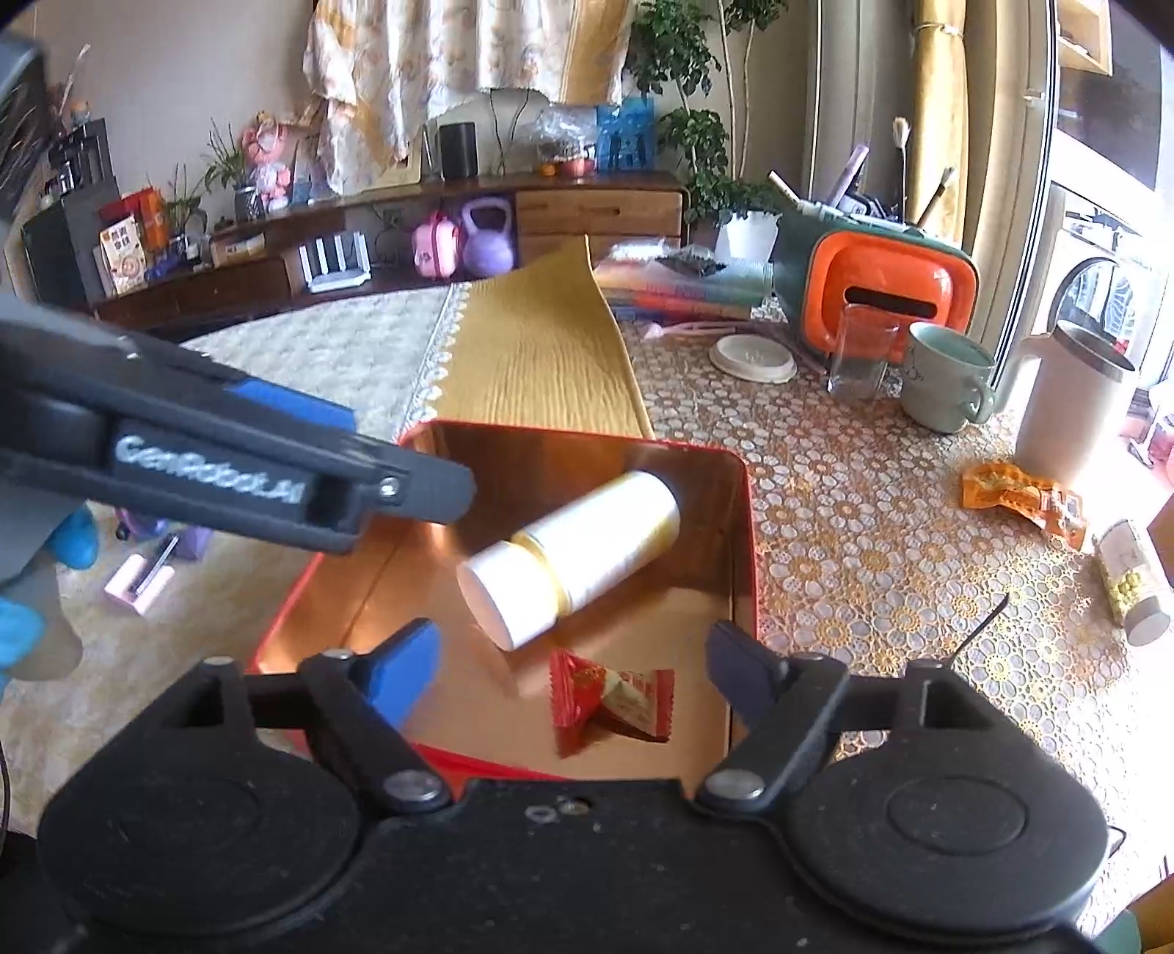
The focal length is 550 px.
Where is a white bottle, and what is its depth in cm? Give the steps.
Location: (572, 555)
Endpoints: (473, 614), (676, 502)
Apparent size = sqrt((676 - 473)**2 + (614 - 502)**2) = 232 px
Physical size ~ 10.6 cm
Distance = focal length * physical size / apparent size = 550 * 10.6 / 232 = 25.1 cm
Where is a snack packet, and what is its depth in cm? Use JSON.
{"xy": [633, 704], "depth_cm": 20.9}
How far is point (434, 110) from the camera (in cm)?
139.3
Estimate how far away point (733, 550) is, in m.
0.262
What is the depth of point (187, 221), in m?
1.698
